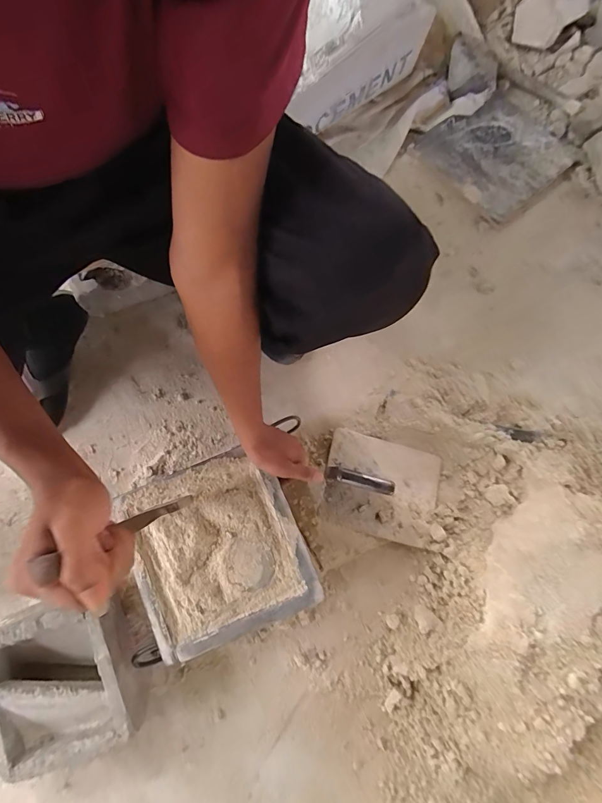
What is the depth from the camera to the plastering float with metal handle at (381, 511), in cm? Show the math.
Edges: (327, 466), (437, 495)
Actual size across the view ≈ 19.5 cm
Size in pixels = √((437 - 327)² + (495 - 466)²) = 114 px
Focal length ≈ 370 px
Distance from the camera = focal length · actual size / size in pixels = 370 · 19.5 / 114 = 63.3 cm
